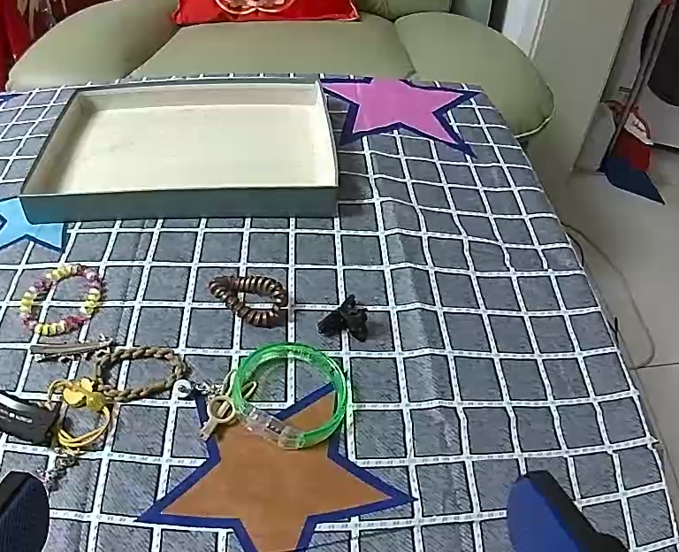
Operator: What's the range from the camera to the spot at pixel 632,36? (Unit: inches) Round it.
Robot: About 54 inches
Operator: checking depth order, the spot at pixel 350,385 or the spot at pixel 310,485 nearer the camera?
Robot: The spot at pixel 310,485
Operator: Give the 3D distance separating the spot at pixel 632,36 and the spot at pixel 298,413. (Unit: inches) Round it.
Robot: About 63 inches
Operator: From the camera, how far is the spot at pixel 298,413? (Unit: inches) Round it.
Robot: About 14 inches
